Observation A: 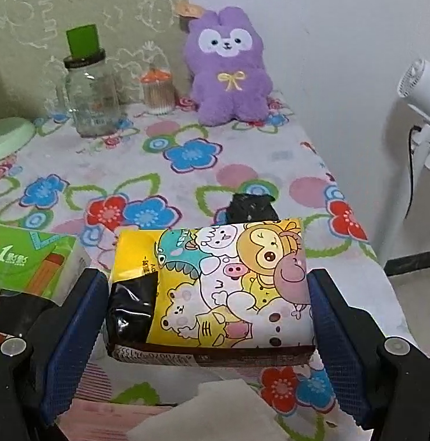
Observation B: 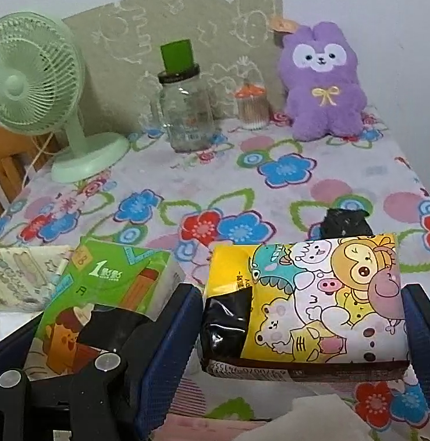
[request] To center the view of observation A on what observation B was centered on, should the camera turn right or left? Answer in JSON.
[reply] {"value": "left"}
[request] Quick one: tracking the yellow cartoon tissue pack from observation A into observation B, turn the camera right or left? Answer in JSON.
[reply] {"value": "right"}
